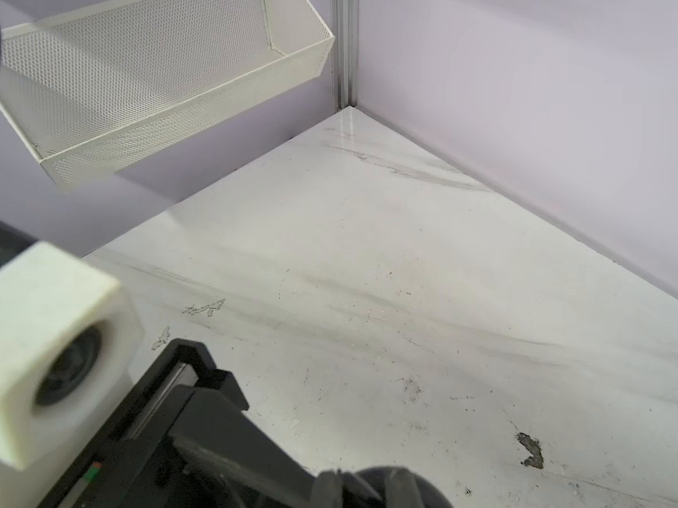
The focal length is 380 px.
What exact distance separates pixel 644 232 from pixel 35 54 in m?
0.699

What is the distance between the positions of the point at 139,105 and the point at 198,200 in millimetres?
136

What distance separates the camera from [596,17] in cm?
40.1

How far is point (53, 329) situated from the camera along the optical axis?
0.077 metres

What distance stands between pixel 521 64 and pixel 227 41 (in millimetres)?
377

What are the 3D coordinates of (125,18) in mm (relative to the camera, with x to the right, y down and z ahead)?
(-227, -234, 437)

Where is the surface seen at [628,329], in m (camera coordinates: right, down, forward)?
(0.334, 0.081, 0.419)

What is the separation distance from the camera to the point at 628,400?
371mm

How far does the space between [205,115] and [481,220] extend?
37.1 cm

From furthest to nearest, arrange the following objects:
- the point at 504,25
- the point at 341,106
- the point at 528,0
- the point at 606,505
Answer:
1. the point at 341,106
2. the point at 504,25
3. the point at 528,0
4. the point at 606,505

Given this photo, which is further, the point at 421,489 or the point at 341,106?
the point at 341,106

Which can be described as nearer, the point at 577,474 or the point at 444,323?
the point at 577,474

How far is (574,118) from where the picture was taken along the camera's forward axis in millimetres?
464

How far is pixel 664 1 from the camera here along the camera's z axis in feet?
1.164

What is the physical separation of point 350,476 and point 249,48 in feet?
1.833

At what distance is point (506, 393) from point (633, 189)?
11.24 inches

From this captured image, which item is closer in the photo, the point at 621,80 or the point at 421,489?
the point at 421,489

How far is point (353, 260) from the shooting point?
49.8 cm

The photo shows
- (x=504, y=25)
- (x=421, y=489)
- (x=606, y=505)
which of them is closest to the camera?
(x=421, y=489)

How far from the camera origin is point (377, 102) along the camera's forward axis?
0.712 metres

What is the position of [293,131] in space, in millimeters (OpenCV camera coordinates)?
(-79, -204, 707)

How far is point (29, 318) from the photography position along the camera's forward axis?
7.5 centimetres

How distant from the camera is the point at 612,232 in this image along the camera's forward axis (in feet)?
1.616
